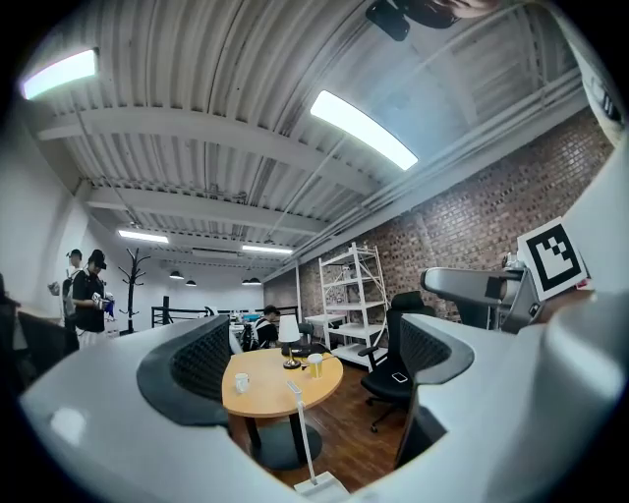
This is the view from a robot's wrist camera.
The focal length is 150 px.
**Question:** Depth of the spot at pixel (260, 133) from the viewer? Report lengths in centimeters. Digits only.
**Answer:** 124

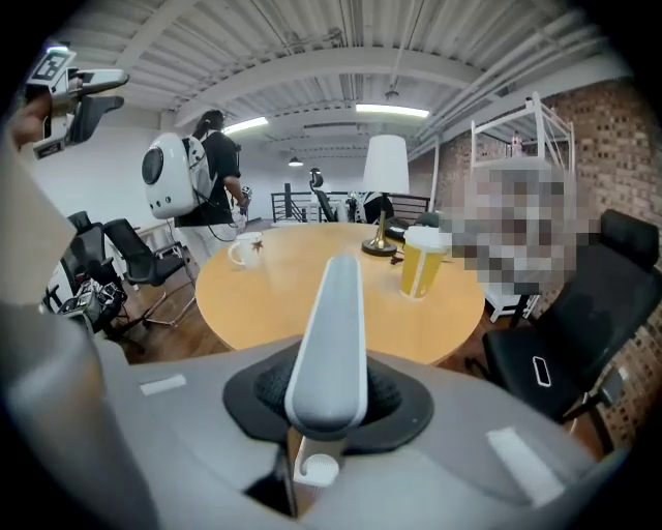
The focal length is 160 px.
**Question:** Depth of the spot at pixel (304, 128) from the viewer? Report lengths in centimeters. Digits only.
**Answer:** 309

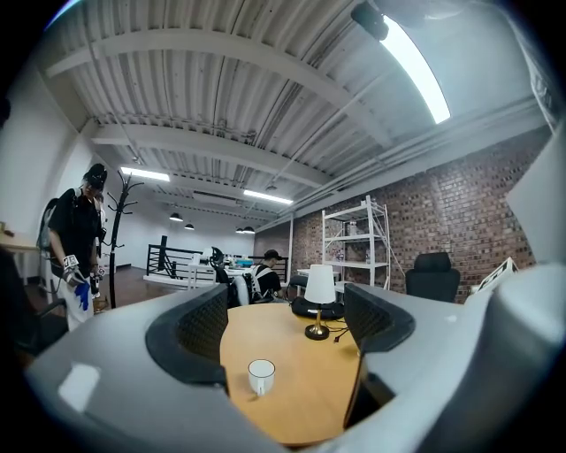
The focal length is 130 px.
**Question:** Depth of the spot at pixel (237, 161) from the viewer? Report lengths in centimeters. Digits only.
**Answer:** 203

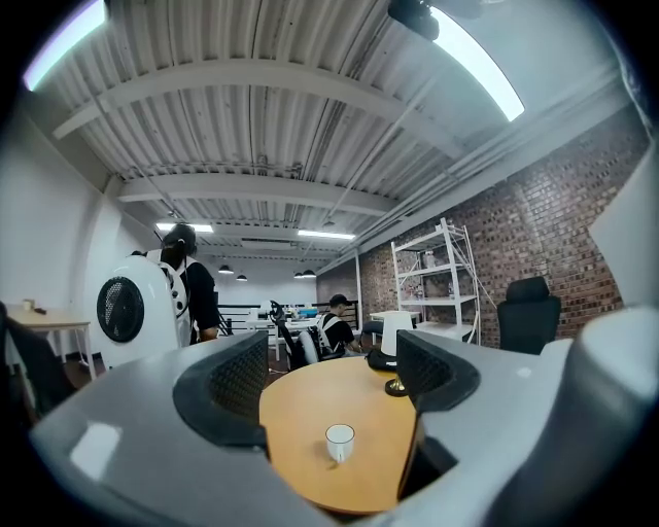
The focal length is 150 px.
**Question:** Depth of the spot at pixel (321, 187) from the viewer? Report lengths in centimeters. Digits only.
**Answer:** 225

